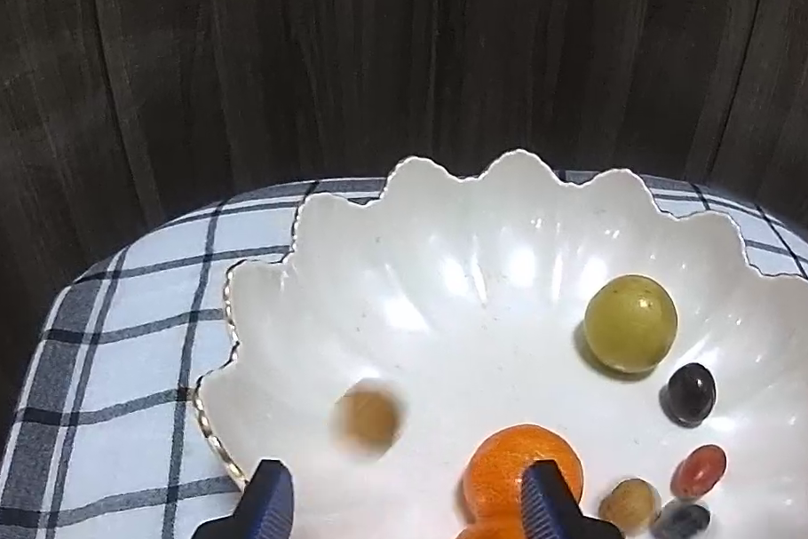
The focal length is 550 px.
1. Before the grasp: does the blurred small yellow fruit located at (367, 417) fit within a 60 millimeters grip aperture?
yes
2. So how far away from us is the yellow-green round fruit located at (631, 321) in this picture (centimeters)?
about 23.8 centimeters
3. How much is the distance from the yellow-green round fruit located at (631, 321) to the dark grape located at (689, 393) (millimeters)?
about 44 millimeters
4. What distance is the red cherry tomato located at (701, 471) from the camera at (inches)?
about 8.1 inches
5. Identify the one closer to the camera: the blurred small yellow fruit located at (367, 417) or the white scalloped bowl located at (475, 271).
the blurred small yellow fruit
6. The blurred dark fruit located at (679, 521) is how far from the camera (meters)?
about 0.197 meters
